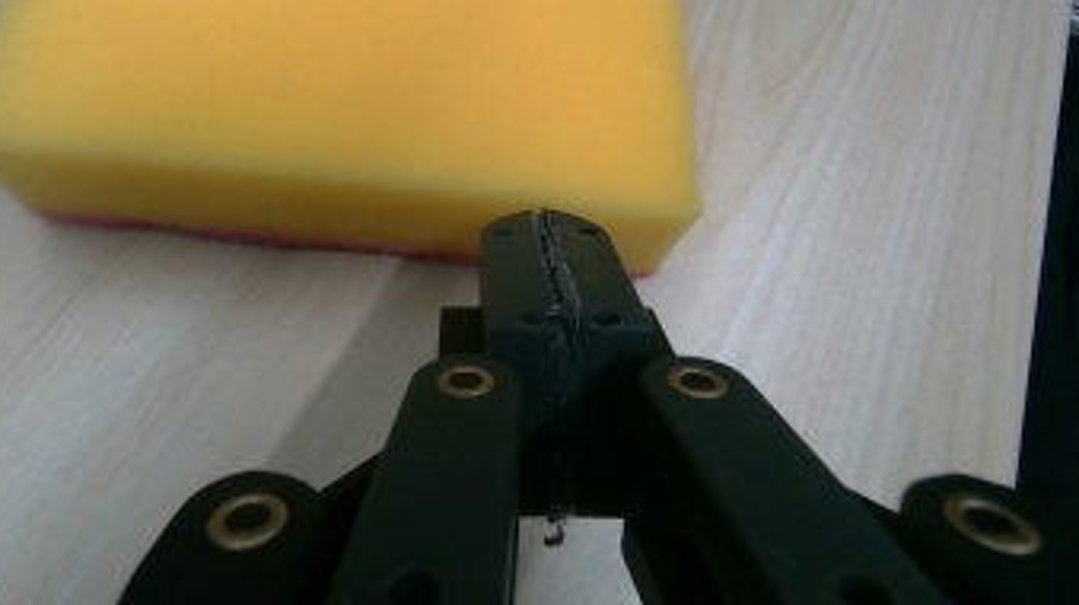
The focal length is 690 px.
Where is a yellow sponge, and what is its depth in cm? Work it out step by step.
Location: (335, 42)
Opposite edges: (1, 9), (685, 83)
Apparent size = √((685 − 1)² + (83 − 9)²) = 688 px
True size ≈ 11.2 cm
Depth = focal length × true size ÷ apparent size = 690 × 11.2 ÷ 688 = 11.2 cm
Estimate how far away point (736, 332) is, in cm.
13.5
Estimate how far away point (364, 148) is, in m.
0.11
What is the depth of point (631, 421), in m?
0.07
